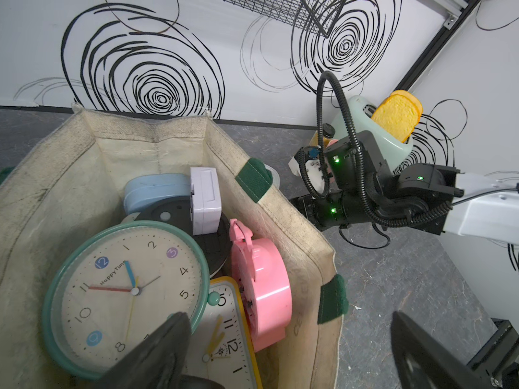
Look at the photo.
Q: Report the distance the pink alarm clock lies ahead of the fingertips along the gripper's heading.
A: About 99 mm.
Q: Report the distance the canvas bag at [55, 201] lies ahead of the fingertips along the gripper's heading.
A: About 98 mm.
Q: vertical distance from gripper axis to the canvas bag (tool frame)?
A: Up: 3 mm.
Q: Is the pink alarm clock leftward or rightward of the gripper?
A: Left.
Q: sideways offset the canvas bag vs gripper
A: Left: 196 mm.
